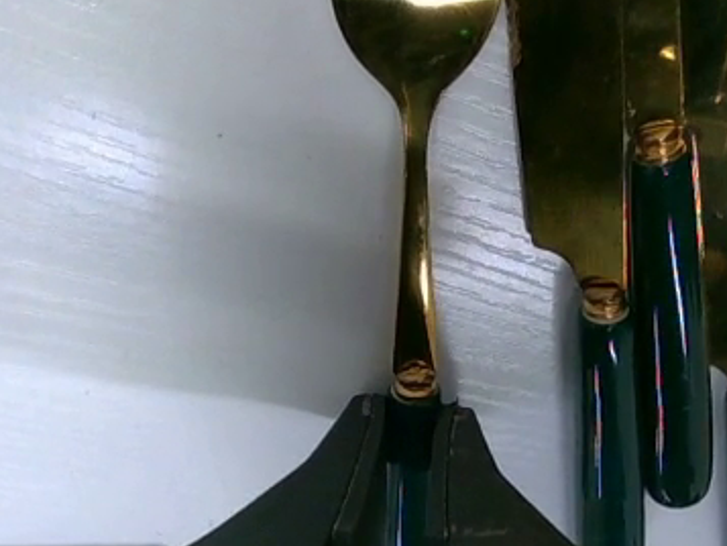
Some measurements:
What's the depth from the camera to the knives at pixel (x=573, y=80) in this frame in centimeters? roughly 11.6 cm
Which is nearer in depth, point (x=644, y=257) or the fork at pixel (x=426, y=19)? the fork at pixel (x=426, y=19)
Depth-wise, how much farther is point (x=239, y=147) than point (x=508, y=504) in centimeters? roughly 3.0 cm
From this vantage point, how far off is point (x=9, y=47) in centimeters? roughly 11.1 cm
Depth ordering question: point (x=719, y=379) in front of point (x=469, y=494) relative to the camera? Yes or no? no
